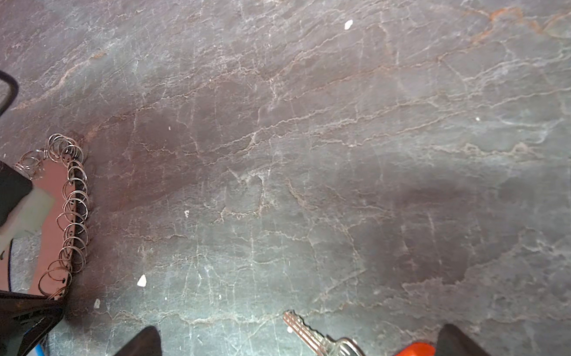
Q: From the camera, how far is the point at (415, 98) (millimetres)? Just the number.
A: 182
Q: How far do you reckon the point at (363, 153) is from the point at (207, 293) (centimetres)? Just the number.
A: 13.8
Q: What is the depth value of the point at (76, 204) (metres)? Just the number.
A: 0.289
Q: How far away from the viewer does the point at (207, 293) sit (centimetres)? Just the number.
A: 20.5
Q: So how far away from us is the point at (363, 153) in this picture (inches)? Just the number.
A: 7.3
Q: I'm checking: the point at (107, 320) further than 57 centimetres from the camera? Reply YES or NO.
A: NO
